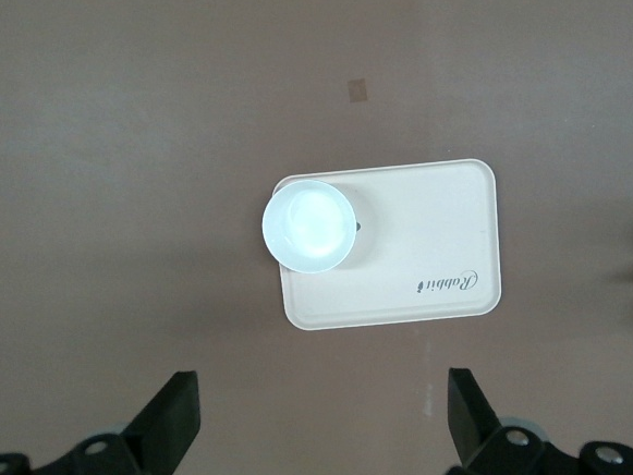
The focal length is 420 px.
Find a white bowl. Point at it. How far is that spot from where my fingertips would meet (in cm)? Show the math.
Where the fingertips would meet: pixel (325, 377), depth ≈ 16.4 cm
White bowl: pixel (308, 223), depth ≈ 57.2 cm
Ahead = object depth - fingertip depth = 57.2 - 16.4 = 40.8 cm
Right of the fingertips ≈ -4.8 cm
Down from the fingertips ≈ -5.5 cm
Total distance = sqrt(ahead^2 + right^2 + down^2) = sqrt(40.8^2 + (-4.8)^2 + (-5.5)^2) = 41.4 cm
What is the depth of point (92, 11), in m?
0.56
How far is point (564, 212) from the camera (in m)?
0.59
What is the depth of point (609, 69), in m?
0.56
